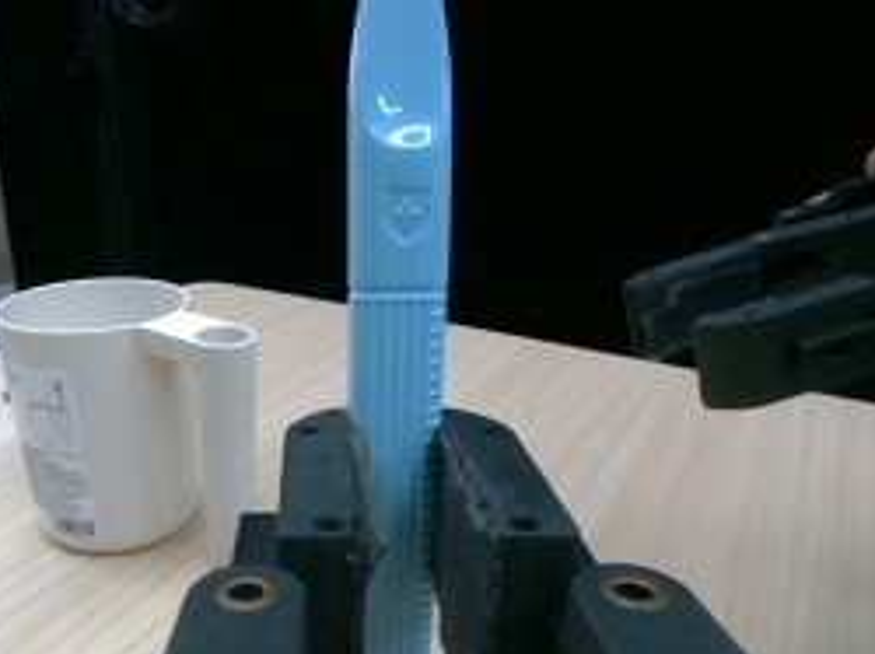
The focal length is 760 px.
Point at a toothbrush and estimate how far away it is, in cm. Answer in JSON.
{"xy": [400, 50], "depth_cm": 8.3}
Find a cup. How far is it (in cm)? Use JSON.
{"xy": [127, 372], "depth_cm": 27.8}
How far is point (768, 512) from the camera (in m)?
0.353
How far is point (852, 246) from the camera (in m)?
0.218
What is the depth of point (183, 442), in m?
0.311
